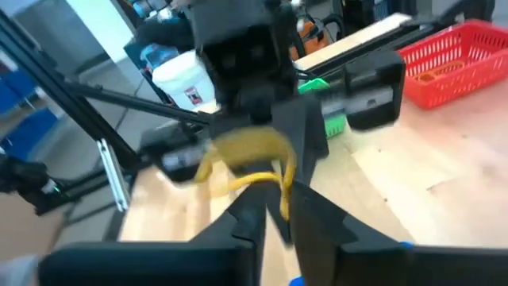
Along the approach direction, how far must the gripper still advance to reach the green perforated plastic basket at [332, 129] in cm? 29.9 centimetres
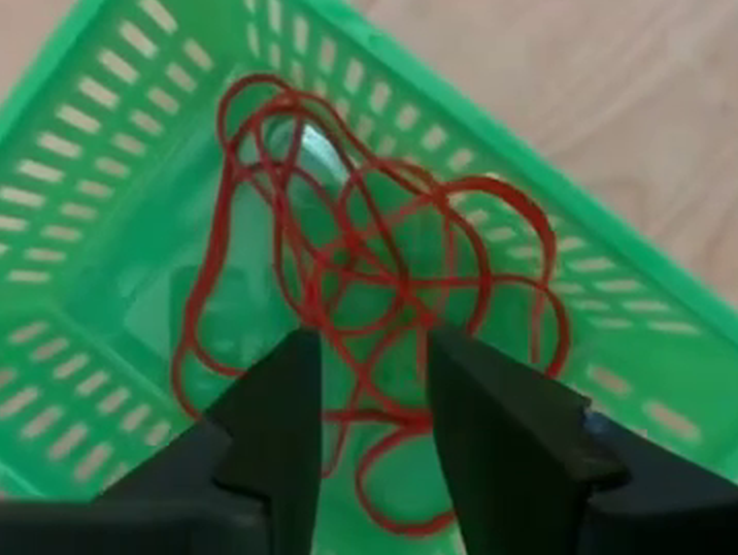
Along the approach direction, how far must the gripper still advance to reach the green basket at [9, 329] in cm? 4.4 centimetres
